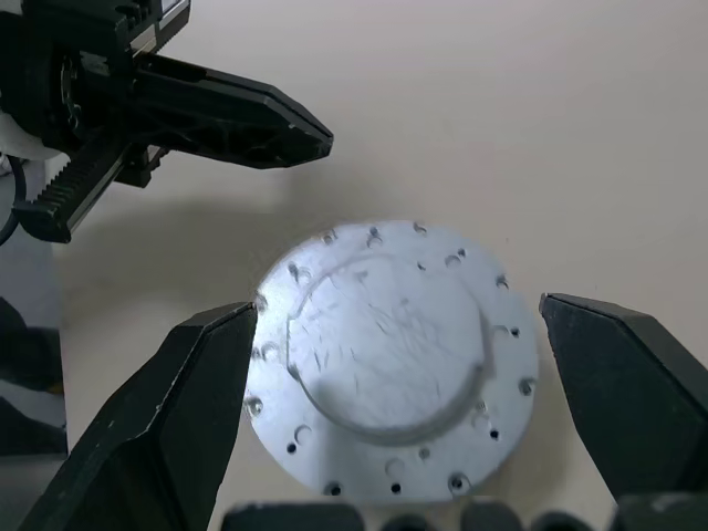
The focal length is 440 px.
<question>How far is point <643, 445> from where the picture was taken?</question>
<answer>0.068 m.</answer>
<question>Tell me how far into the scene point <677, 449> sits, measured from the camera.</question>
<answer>0.062 m.</answer>
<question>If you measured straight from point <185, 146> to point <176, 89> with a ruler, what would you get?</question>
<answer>0.021 m.</answer>
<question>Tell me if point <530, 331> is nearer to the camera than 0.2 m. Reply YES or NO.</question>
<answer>YES.</answer>
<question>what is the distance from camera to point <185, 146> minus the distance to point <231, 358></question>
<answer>0.076 m.</answer>
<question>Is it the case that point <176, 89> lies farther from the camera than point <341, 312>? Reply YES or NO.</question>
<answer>YES.</answer>
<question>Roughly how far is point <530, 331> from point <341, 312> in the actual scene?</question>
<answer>0.056 m.</answer>
